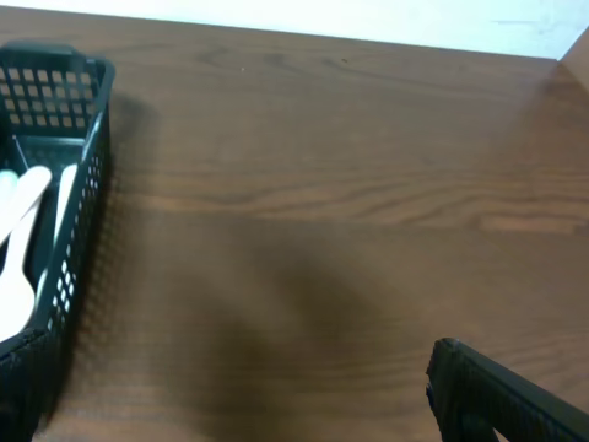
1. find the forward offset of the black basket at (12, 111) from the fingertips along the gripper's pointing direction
295 mm
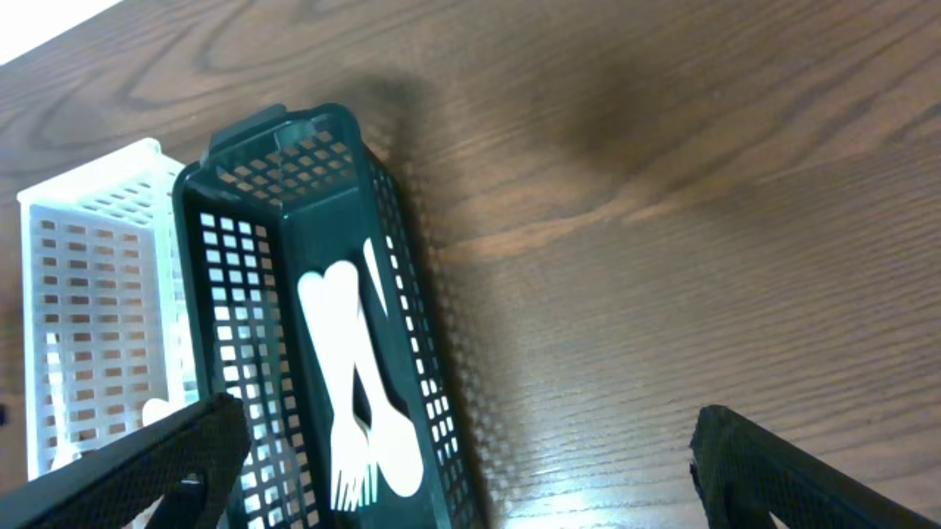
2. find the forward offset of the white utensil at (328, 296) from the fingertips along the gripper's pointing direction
214 mm
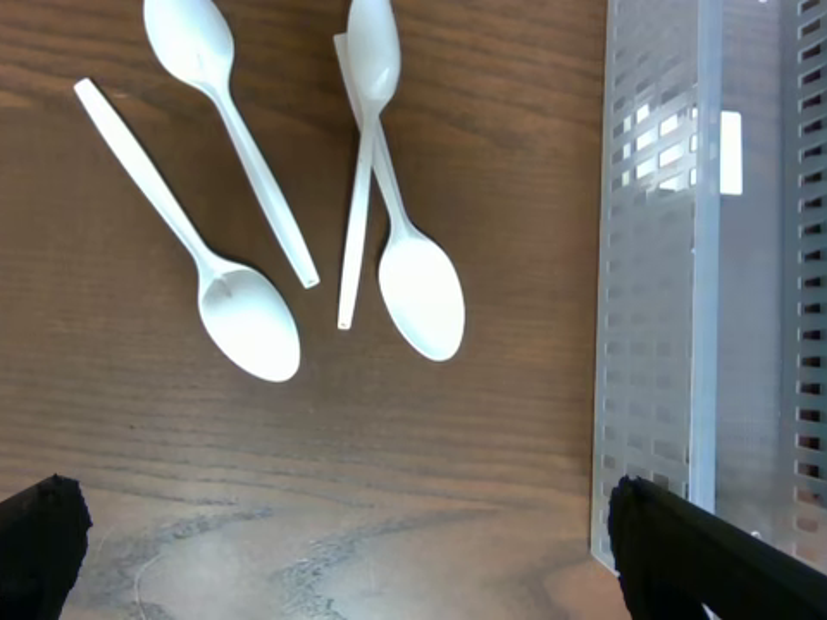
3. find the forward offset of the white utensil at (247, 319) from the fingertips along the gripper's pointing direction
157 mm
